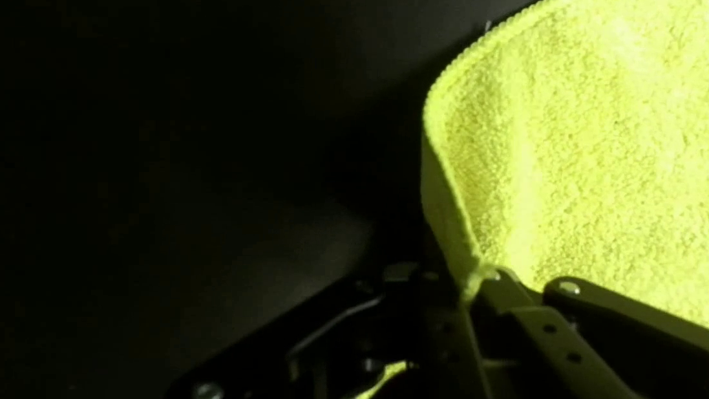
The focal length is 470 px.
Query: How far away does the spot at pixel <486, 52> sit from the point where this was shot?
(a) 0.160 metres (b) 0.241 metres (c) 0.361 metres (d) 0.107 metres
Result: (a)
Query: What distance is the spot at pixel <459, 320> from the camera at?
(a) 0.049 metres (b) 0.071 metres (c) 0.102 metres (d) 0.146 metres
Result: (c)
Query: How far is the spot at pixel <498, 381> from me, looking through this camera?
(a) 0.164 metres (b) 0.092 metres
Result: (b)
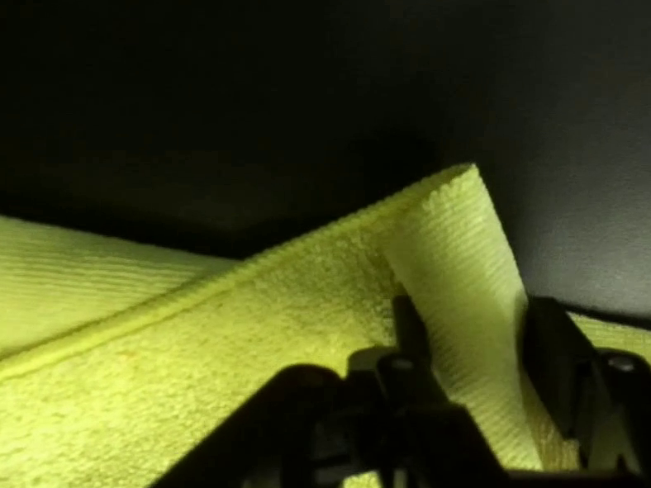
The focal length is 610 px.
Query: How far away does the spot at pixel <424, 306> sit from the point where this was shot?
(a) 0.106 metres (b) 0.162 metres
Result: (b)
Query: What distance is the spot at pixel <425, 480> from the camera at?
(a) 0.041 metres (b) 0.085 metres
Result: (b)
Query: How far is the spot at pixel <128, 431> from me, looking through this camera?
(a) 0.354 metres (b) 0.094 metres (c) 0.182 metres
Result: (c)
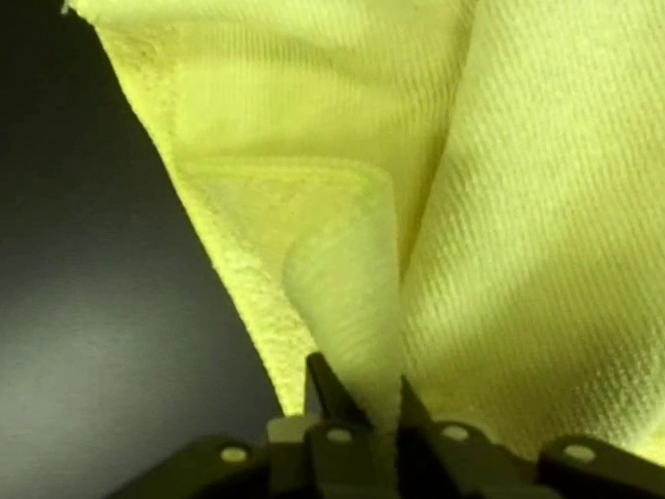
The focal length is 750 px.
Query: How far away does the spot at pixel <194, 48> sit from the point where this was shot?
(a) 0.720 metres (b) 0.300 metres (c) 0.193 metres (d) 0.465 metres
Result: (c)
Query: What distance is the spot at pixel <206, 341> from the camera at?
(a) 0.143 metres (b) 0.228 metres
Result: (b)
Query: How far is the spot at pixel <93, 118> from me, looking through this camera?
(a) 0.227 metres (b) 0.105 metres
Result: (a)
